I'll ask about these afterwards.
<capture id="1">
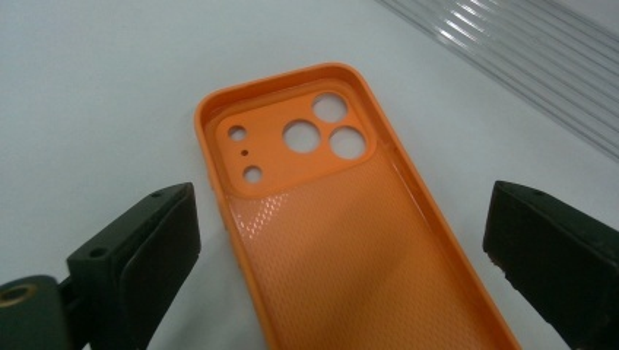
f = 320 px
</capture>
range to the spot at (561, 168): 149 mm.
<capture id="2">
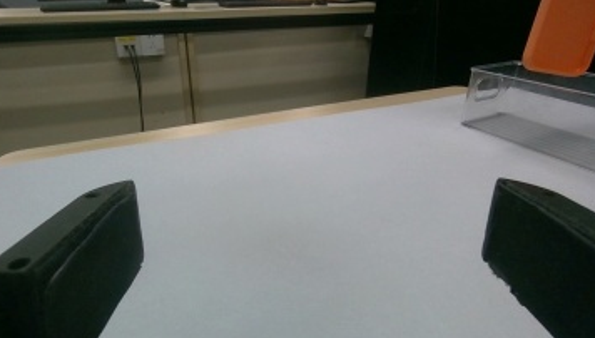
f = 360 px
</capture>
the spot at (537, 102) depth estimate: 424 mm.
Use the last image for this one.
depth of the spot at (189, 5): 1553 mm.
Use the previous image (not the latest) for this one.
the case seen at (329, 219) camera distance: 123 mm.
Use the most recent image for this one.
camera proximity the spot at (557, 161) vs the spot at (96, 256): The spot at (96, 256).
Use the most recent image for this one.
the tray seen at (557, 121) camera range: 414 mm.
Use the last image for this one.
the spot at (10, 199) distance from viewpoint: 300 mm.
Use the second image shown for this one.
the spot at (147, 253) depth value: 246 mm.
